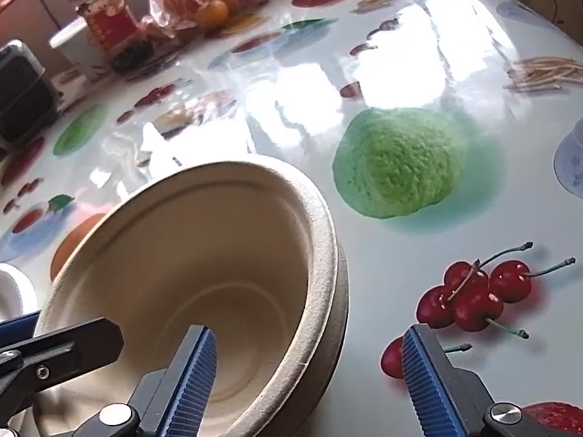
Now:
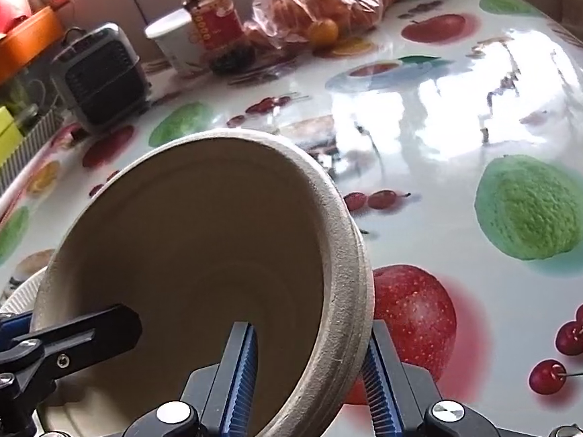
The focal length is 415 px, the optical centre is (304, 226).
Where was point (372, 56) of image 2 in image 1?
[259, 29]
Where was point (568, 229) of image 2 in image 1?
[440, 176]
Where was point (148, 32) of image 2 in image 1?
[53, 42]
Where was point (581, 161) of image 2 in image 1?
[464, 99]
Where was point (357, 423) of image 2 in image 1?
hidden
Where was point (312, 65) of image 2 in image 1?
[203, 48]
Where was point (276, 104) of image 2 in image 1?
[162, 93]
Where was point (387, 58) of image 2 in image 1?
[272, 28]
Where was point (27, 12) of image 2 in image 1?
out of view
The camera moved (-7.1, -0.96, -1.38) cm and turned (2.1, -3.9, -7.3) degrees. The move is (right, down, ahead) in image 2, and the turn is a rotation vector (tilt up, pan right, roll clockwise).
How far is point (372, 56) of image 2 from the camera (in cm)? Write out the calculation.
Match in image 1: (259, 29)
Lens distortion: too large to triangulate
Estimated depth ~ 43.1 cm
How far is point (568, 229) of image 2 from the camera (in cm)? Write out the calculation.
Match in image 1: (440, 176)
Lens distortion: too large to triangulate
Estimated depth ~ 20.6 cm
